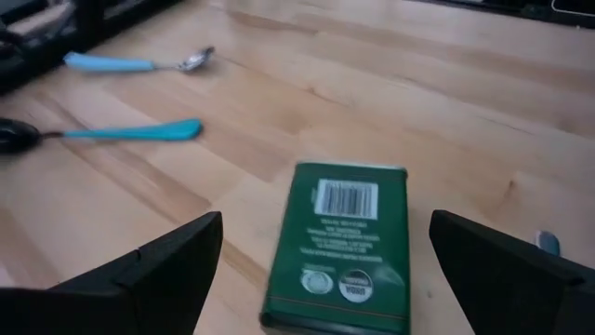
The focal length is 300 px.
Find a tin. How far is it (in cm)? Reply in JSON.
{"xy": [339, 247], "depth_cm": 12.9}
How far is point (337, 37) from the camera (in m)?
0.296
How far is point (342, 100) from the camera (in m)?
0.235
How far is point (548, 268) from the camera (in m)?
0.064
